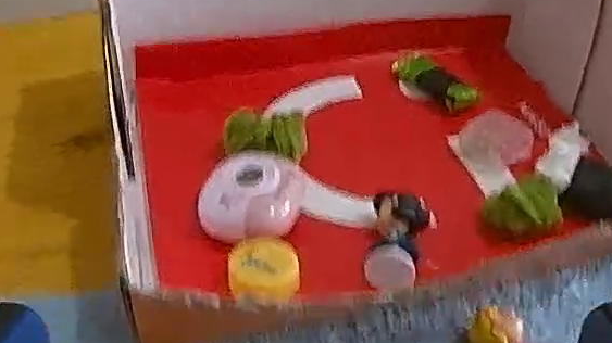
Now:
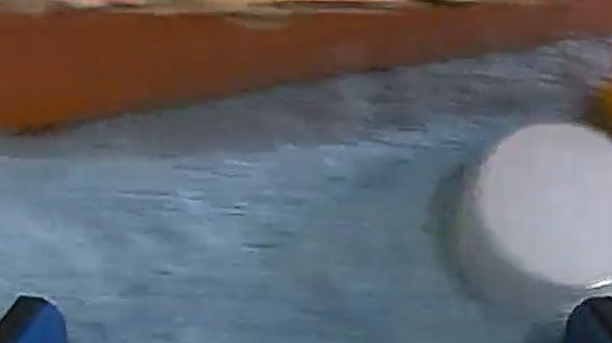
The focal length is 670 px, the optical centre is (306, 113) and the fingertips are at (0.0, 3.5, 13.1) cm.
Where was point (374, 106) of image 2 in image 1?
out of view
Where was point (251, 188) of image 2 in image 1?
out of view
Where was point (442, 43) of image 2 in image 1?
[379, 312]
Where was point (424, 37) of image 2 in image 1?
[369, 311]
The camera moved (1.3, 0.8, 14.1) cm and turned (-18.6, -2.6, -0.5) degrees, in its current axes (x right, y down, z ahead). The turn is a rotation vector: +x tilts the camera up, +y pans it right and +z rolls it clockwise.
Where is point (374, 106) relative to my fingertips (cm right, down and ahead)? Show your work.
In image 1: out of view, so can't triangulate
Depth by eye ≈ 14.9 cm
Right of the camera = (x - centre x) · depth / focal length = (374 - 306) · 14.9 / 670 = 1.5 cm
Down from the camera = (y - centre y) · depth / focal length = (106 - 113) · 14.9 / 670 = -0.2 cm
From the fingertips = (right, down, depth) - fingertips = (1.5, -0.2, 14.9) - (0.0, 3.5, 13.1) = (1.5, -3.7, 1.8) cm
Is that point where the fingertips would close? no
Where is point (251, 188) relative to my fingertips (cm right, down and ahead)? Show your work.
In image 1: out of view, so can't triangulate
Depth by eye ≈ 13.7 cm
Right of the camera = (x - centre x) · depth / focal length = (251 - 306) · 13.7 / 670 = -1.1 cm
Down from the camera = (y - centre y) · depth / focal length = (188 - 113) · 13.7 / 670 = 1.5 cm
From the fingertips = (right, down, depth) - fingertips = (-1.1, 1.5, 13.7) - (0.0, 3.5, 13.1) = (-1.1, -2.0, 0.6) cm
Is that point where the fingertips would close? maybe
